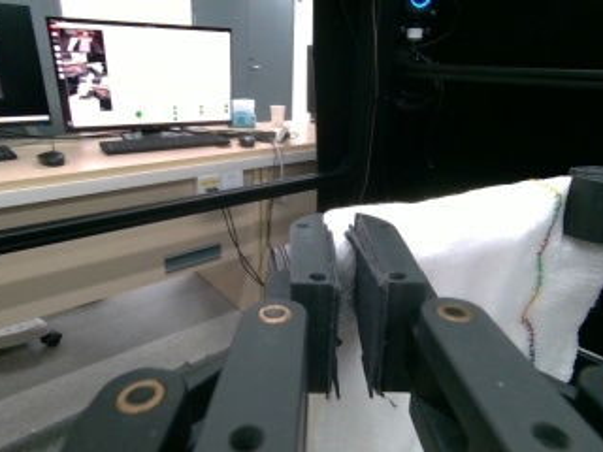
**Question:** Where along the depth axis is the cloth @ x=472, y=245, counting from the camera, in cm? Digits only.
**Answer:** 15

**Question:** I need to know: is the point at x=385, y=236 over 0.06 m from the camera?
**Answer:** Yes.

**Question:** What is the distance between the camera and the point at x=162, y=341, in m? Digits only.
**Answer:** 1.59

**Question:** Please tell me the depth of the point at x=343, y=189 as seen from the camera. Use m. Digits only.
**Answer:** 1.35

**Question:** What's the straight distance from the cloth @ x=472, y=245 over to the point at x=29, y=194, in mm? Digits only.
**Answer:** 1162

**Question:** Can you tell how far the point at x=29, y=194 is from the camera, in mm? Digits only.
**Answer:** 1026

